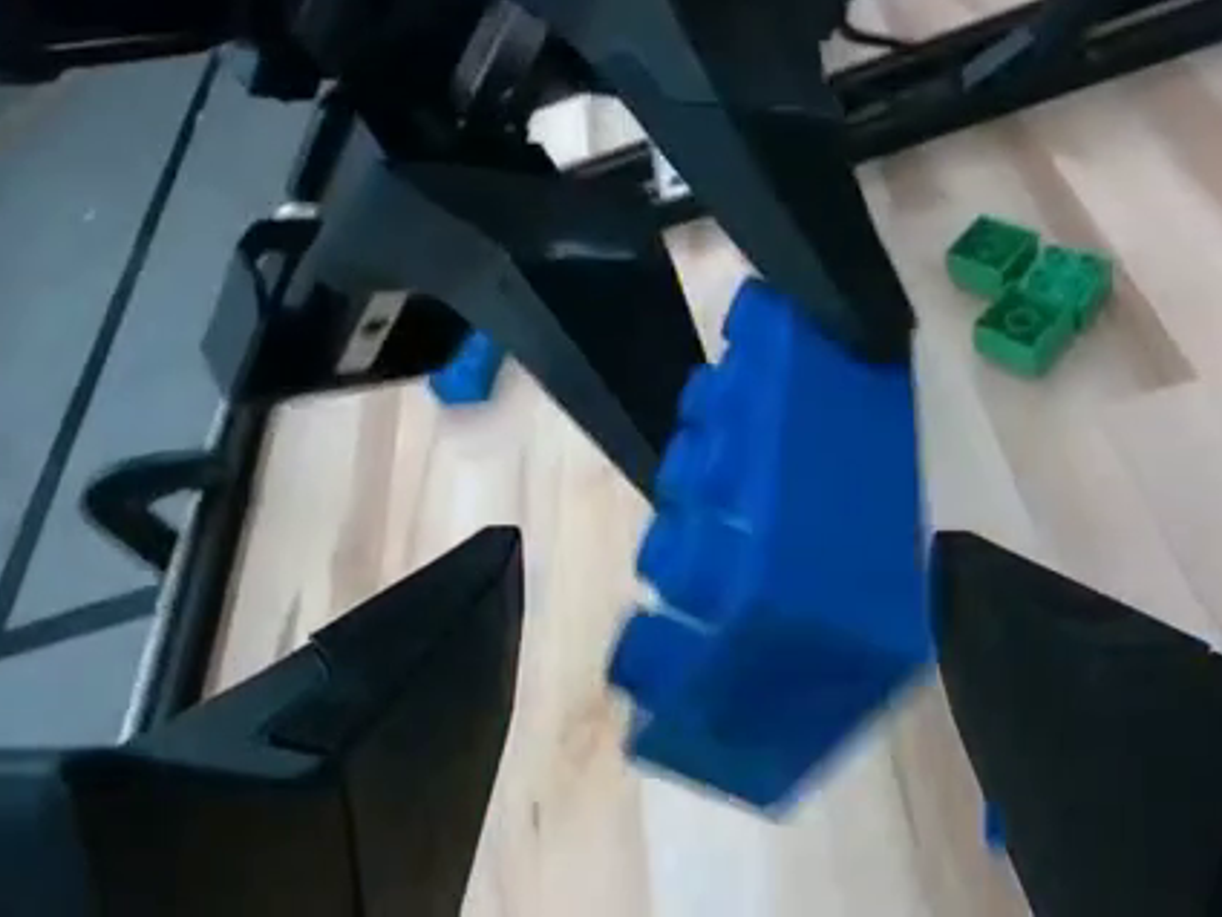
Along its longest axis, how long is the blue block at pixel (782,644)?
My estimate is 52 mm.
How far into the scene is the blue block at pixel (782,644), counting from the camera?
Roughly 88 mm.
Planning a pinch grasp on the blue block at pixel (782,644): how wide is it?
About 30 mm.
